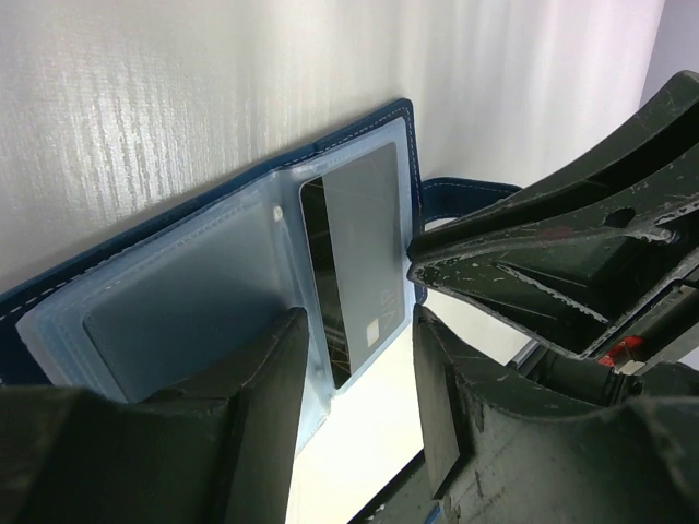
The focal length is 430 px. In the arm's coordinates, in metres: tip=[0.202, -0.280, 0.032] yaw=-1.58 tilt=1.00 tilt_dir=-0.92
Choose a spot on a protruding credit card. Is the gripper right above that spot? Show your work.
Protruding credit card: pixel (359, 251)
Where the gripper would land: (330, 307)
Gap right in the picture: about 0.016 m
Gap up in the picture: about 0.017 m
Picture right, in the arm's axes = (cos(yaw), sin(yaw)) = (cos(-1.58), sin(-1.58)) = (-0.009, -1.000)
Picture up, in the arm's axes = (-sin(yaw), cos(yaw)) = (1.000, -0.009)
Move = gap right * picture right + gap up * picture up = 0.016 * (-0.009, -1.000) + 0.017 * (1.000, -0.009) = (0.017, -0.016) m
Goal = tip + move = (0.202, -0.280) + (0.017, -0.016) = (0.219, -0.296) m
Length of the move = sqrt(0.017^2 + (-0.016)^2) = 0.023 m
Lined up (within 0.02 m)? 0.023 >= 0.02, so no
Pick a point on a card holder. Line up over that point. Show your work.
Card holder: pixel (186, 316)
Where the gripper would land: (330, 307)
Gap right in the picture: about -0.054 m
Gap up in the picture: about 0.017 m (measured in the arm's xy plane; from this camera angle, the point appears below the landing spot)
Picture right, in the arm's axes = (cos(yaw), sin(yaw)) = (cos(-1.58), sin(-1.58)) = (-0.009, -1.000)
Picture up, in the arm's axes = (-sin(yaw), cos(yaw)) = (1.000, -0.009)
Move = gap right * picture right + gap up * picture up = -0.054 * (-0.009, -1.000) + 0.017 * (1.000, -0.009) = (0.017, 0.054) m
Goal = tip + move = (0.202, -0.280) + (0.017, 0.054) = (0.219, -0.226) m
Length of the move = sqrt(0.017^2 + 0.054^2) = 0.057 m
Lined up to begin with (within 0.02 m)? 0.057 >= 0.02, so no
